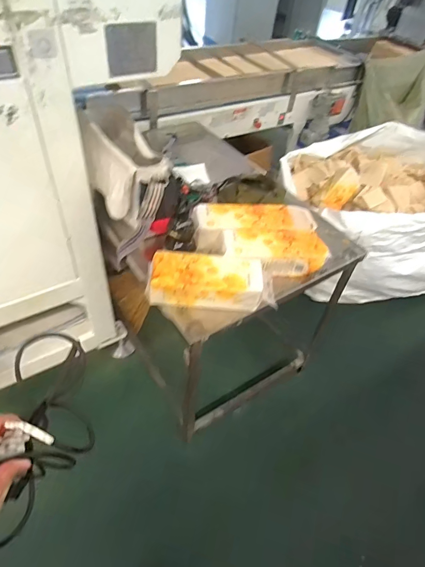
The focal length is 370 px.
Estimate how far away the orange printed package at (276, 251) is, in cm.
117.4
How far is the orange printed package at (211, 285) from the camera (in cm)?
106.4
